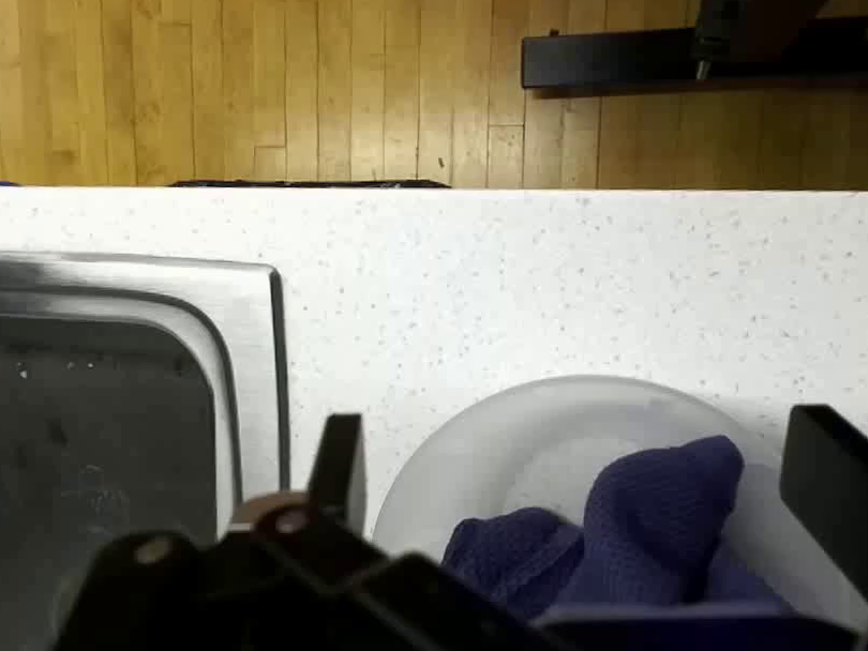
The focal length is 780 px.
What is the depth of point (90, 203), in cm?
47.4
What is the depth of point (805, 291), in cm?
37.7
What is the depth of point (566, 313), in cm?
40.8
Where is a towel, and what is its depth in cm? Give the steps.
Location: (647, 556)
Edges: (451, 538), (724, 522)
Span in pixels = sqrt((724 - 451)^2 + (538 - 522)^2) = 273 px
Actual span: about 12.9 cm
Distance = focal length * actual span / span in pixels = 780 * 12.9 / 273 = 36.9 cm
